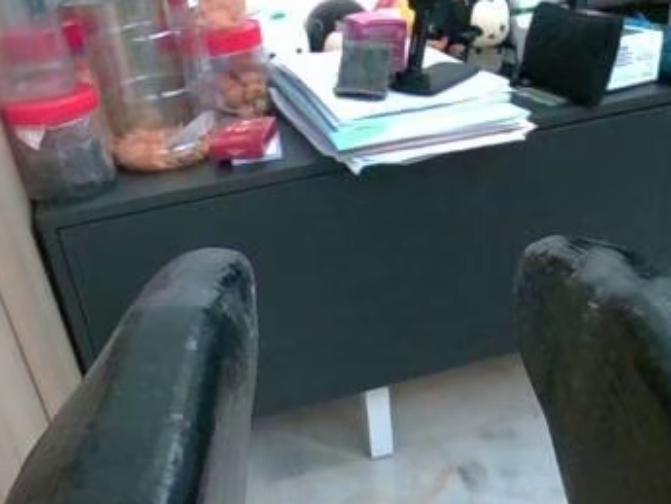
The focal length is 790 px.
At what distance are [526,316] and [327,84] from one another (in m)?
0.87

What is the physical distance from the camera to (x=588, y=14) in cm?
98.2

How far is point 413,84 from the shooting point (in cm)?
91.5

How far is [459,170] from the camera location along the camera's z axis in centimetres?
94.7

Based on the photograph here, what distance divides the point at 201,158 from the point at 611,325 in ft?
2.94

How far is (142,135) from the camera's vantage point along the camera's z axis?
923 millimetres

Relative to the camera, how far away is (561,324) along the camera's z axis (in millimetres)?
83

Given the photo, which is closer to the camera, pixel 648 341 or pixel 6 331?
pixel 648 341

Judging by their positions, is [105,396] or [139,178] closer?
[105,396]

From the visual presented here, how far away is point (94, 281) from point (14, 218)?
0.496 ft

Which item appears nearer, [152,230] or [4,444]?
[4,444]

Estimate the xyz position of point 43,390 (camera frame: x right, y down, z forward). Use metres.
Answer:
(-0.281, 0.132, 0.740)

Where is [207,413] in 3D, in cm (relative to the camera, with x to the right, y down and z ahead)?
(-1.0, 1.3, 6.1)

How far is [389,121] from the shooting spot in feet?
2.86

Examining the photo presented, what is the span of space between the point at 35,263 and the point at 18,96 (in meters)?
0.18

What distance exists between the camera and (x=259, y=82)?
1.05 meters

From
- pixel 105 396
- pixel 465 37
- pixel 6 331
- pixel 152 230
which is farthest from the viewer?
pixel 465 37

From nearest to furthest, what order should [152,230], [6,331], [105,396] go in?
[105,396], [6,331], [152,230]

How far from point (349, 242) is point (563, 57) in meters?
0.35

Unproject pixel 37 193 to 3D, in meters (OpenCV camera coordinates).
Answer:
(-0.326, -0.063, 0.861)

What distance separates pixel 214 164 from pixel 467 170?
0.972 ft

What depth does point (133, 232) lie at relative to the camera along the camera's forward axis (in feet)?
2.86

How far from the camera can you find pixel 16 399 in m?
0.74
